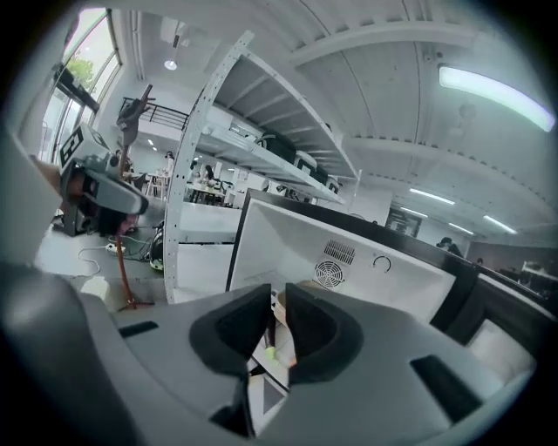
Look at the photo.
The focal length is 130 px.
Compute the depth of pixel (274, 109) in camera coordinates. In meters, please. 0.751 m
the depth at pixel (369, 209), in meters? 4.152 m
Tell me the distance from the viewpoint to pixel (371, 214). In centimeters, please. 409.3 cm
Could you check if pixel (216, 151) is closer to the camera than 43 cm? no
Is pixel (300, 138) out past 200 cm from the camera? no
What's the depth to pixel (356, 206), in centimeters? 444.9 cm
